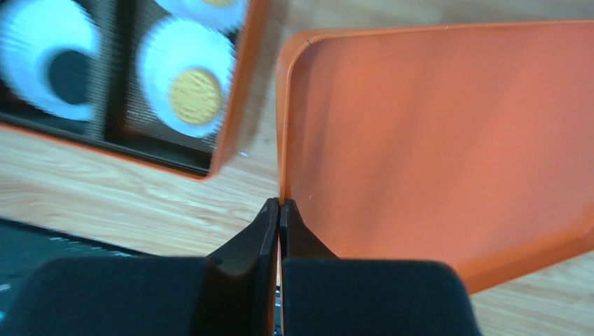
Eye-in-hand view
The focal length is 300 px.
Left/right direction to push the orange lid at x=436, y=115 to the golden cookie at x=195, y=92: left.
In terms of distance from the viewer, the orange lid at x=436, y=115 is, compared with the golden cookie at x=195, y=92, closer.
